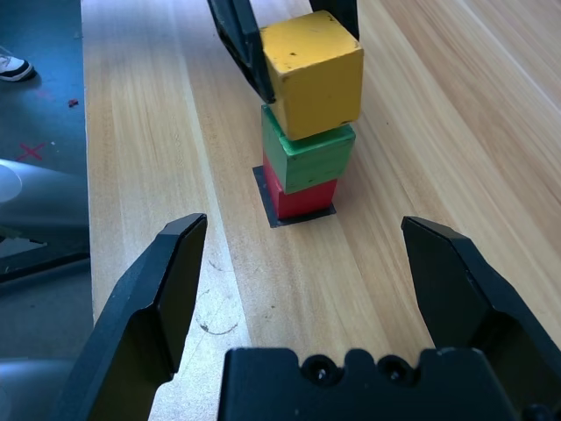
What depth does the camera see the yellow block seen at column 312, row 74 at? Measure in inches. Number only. 5.7
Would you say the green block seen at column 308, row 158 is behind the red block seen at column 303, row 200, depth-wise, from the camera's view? No
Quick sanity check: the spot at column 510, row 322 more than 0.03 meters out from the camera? Yes
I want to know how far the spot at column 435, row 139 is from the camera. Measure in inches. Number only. 11.2
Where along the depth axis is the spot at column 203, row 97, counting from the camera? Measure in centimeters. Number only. 30.3
